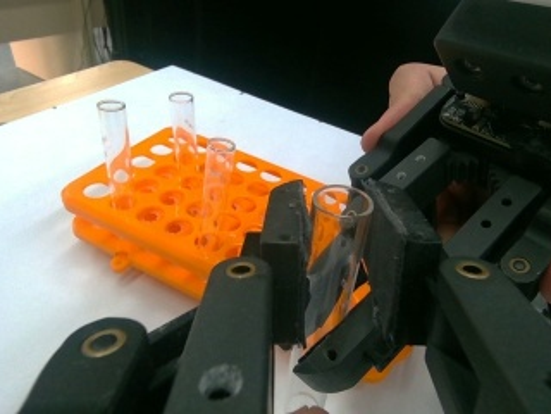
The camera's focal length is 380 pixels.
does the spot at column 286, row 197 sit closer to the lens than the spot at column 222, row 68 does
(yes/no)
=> Yes
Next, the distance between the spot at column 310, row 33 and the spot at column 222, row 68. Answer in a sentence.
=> It comes to 14.7 inches.
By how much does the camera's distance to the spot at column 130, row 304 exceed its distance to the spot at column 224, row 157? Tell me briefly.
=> Roughly 2.0 inches.
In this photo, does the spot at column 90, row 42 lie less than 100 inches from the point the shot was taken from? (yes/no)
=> Yes
